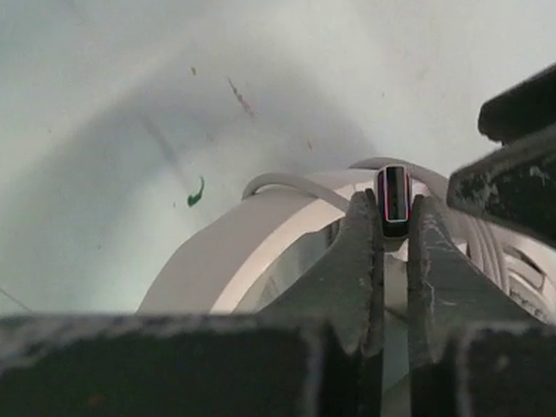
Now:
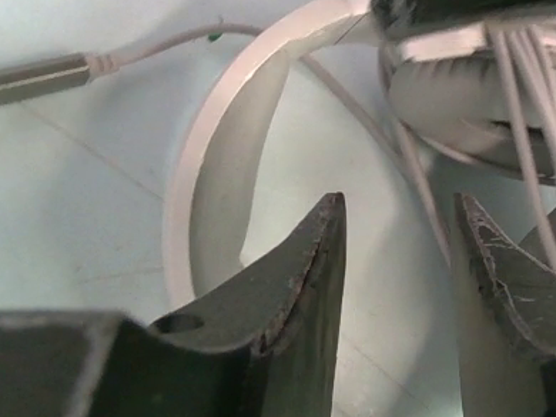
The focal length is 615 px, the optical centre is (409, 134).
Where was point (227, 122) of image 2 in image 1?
hidden
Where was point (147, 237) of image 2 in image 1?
out of view
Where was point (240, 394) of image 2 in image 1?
on the gripper
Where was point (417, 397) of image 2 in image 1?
out of view
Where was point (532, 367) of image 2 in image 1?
on the gripper
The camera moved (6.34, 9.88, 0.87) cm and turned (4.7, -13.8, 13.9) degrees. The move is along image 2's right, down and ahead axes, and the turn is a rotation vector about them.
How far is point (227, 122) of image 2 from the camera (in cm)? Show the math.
Same point in image 1: hidden, so can't triangulate
Estimated depth ≈ 18.1 cm
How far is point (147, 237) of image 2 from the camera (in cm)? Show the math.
Same point in image 1: out of view, so can't triangulate
Estimated depth ≈ 20.7 cm
